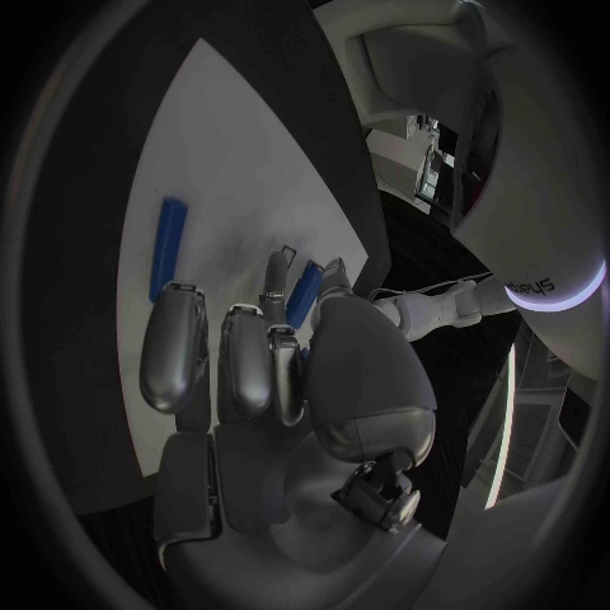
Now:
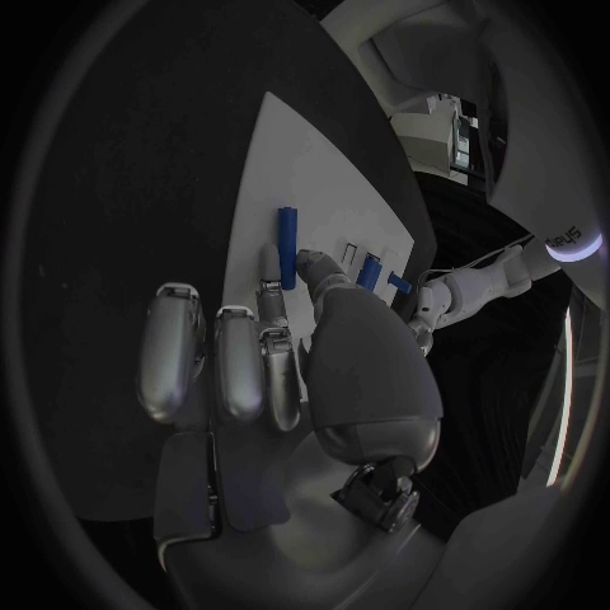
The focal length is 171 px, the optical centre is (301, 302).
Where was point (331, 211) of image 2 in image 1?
[270, 205]
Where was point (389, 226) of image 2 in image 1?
[342, 237]
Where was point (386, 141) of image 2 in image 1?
[354, 143]
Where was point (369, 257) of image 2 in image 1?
[311, 265]
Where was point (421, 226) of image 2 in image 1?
[377, 244]
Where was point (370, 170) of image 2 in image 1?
[328, 169]
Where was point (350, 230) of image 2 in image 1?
[292, 232]
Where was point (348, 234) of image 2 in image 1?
[290, 236]
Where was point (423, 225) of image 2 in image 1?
[380, 243]
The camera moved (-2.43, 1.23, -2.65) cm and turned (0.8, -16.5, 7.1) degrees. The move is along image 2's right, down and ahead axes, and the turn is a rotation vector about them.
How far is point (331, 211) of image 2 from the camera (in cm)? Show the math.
Match in image 1: (270, 205)
Lens distortion: too large to triangulate
Estimated depth ≈ 15.9 cm
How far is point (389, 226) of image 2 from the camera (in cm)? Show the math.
Match in image 1: (342, 237)
Lens distortion: too large to triangulate
Estimated depth ≈ 23.8 cm
